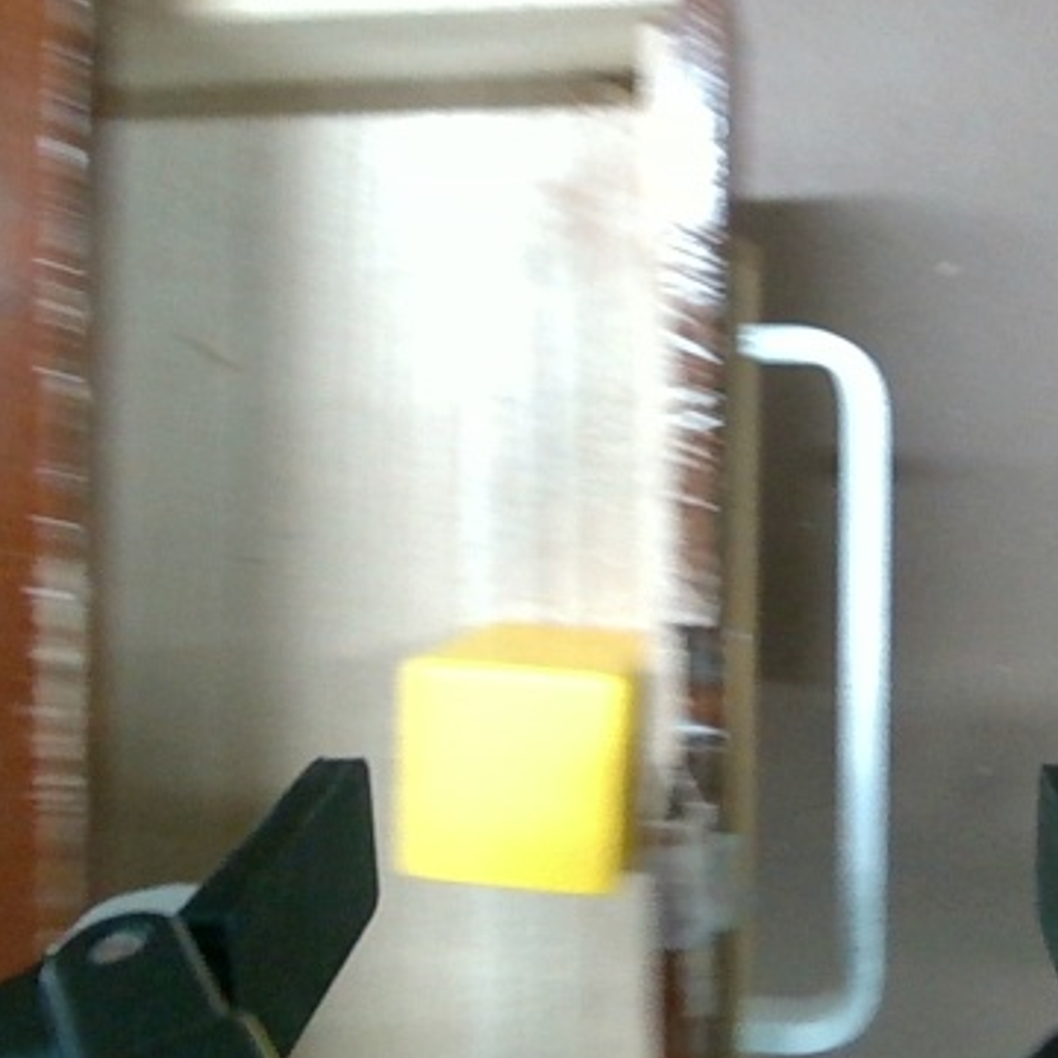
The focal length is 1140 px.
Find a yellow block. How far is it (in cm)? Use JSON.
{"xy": [518, 715], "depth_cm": 24.4}
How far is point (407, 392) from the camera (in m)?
0.290
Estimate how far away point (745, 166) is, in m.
0.411
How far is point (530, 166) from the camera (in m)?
0.290
